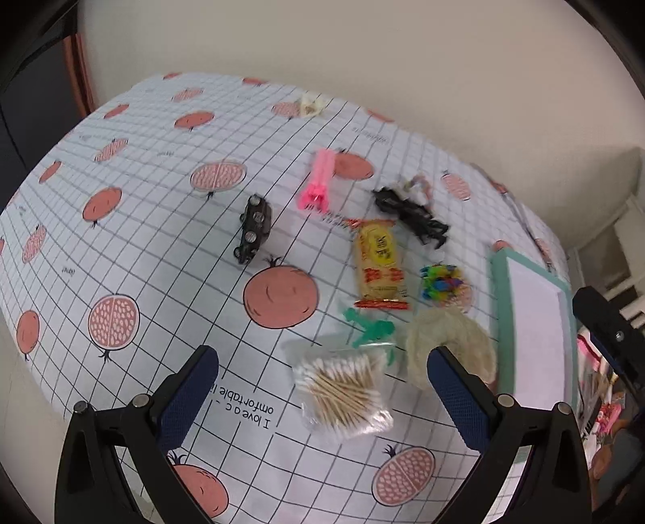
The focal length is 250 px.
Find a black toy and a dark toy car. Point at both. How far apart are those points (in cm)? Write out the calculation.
Black toy: pixel (411, 212), depth ≈ 27.9 cm
Dark toy car: pixel (254, 229), depth ≈ 22.1 cm
Offset across the image ≈ 17.5 cm
Depth offset = 27.9 - 22.1 = 5.8 cm
Straight-line distance = √(offset across the image² + depth offset²) = √(17.5² + 5.8²) = 18.4 cm
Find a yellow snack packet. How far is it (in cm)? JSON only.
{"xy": [379, 262], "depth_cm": 23.5}
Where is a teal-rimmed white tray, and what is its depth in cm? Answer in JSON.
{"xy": [497, 290], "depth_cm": 26.8}
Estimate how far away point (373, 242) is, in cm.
24.3
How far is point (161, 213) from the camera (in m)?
0.24
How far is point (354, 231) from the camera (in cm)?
27.7
